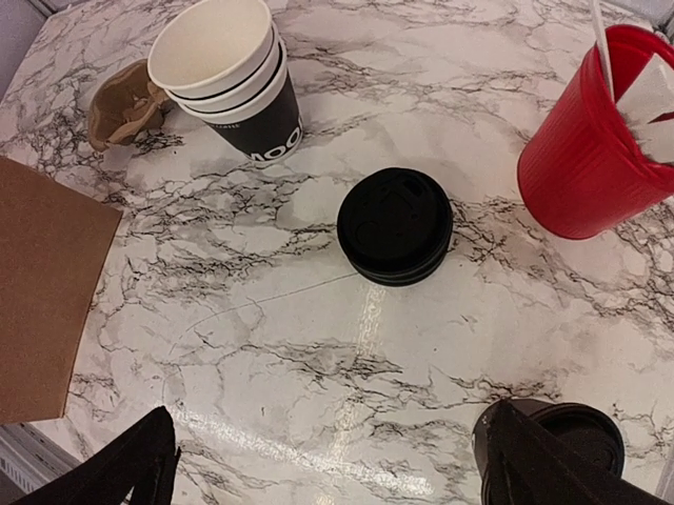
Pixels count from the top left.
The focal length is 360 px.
If a box is put right beside the lid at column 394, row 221 on its right-hand side in the picture, is it horizontally closer to the red cup than the lid is?
yes
Held up as a printed transparency and seen from its printed side, which side of the red cup would the lid be on, right or left?
left
